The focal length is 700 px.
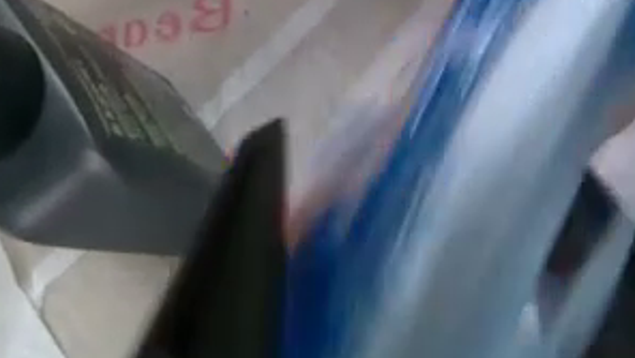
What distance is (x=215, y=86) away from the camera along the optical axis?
23.4 cm

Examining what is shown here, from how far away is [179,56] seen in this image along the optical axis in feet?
0.785

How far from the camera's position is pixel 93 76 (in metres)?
0.180

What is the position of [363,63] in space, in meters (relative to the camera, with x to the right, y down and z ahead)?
(0.015, -0.037, 0.221)

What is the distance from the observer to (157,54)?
241mm

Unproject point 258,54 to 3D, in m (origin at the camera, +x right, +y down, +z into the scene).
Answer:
(-0.019, -0.041, 0.232)

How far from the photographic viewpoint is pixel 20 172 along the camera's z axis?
0.159 meters

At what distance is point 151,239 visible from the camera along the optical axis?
195mm

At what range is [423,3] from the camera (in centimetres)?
21.7

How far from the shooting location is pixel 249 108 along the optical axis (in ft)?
0.750

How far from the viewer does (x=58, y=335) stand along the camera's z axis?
0.230m

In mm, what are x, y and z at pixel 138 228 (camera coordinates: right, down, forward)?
(-47, 13, 186)
